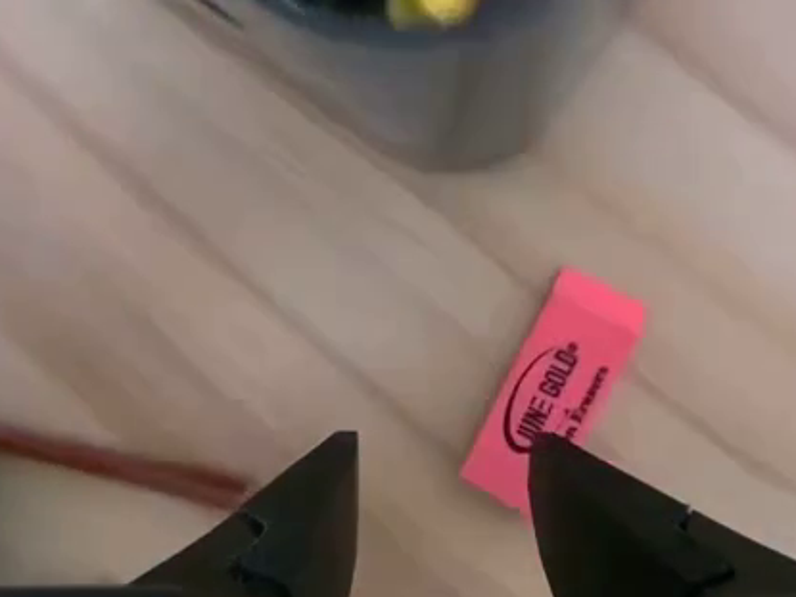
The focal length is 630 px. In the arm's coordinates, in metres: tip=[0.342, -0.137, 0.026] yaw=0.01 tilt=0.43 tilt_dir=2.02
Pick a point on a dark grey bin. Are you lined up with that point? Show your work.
Dark grey bin: at (434, 70)
Spot straight below the gripper: (465, 435)
Error right in the picture ≈ -0.007 m
Error up in the picture ≈ 0.083 m
Picture right, in the arm's axes = (cos(yaw), sin(yaw)) = (cos(0.01), sin(0.01)) = (1.000, 0.010)
Picture up, in the arm's axes = (-sin(yaw), cos(yaw)) = (-0.010, 1.000)
Move = error right · picture right + error up · picture up = -0.007 · (1.000, 0.010) + 0.083 · (-0.010, 1.000) = (-0.008, 0.083) m
New position = tip + move = (0.342, -0.137) + (-0.008, 0.083) = (0.334, -0.054) m
Length of the move = √((-0.008)² + 0.083²) = 0.083 m
Lined up (within 0.02 m)? 0.083 ≥ 0.02, so no
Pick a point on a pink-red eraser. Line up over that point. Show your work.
Pink-red eraser: at (551, 392)
Spot straight below the gripper: (465, 435)
Error right in the picture ≈ 0.018 m
Error up in the picture ≈ 0.010 m
Picture right, in the arm's axes = (cos(yaw), sin(yaw)) = (cos(0.01), sin(0.01)) = (1.000, 0.010)
Picture up, in the arm's axes = (-sin(yaw), cos(yaw)) = (-0.010, 1.000)
Move = error right · picture right + error up · picture up = 0.018 · (1.000, 0.010) + 0.010 · (-0.010, 1.000) = (0.018, 0.010) m
New position = tip + move = (0.342, -0.137) + (0.018, 0.010) = (0.360, -0.127) m
Length of the move = √(0.018² + 0.010²) = 0.021 m
Already lined up (within 0.02 m)? 0.021 ≥ 0.02, so no
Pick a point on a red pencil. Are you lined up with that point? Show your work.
Red pencil: at (12, 442)
Spot straight below the gripper: (465, 435)
Error right in the picture ≈ -0.114 m
Error up in the picture ≈ -0.004 m
Picture right, in the arm's axes = (cos(yaw), sin(yaw)) = (cos(0.01), sin(0.01)) = (1.000, 0.010)
Picture up, in the arm's axes = (-sin(yaw), cos(yaw)) = (-0.010, 1.000)
Move = error right · picture right + error up · picture up = -0.114 · (1.000, 0.010) + (-0.004) · (-0.010, 1.000) = (-0.114, -0.005) m
New position = tip + move = (0.342, -0.137) + (-0.114, -0.005) = (0.228, -0.142) m
Length of the move = √((-0.114)² + (-0.005)²) = 0.114 m
Lined up (within 0.02 m)? 0.114 ≥ 0.02, so no
